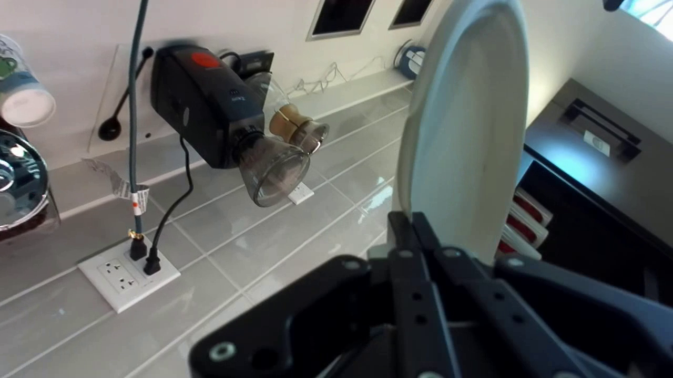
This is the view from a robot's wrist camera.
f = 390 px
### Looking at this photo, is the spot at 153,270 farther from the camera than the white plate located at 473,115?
Yes

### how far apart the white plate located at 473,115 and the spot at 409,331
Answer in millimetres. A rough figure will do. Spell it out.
One hundred fifty-three millimetres

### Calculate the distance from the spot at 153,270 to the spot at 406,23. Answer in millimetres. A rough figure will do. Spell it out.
One thousand three hundred eight millimetres

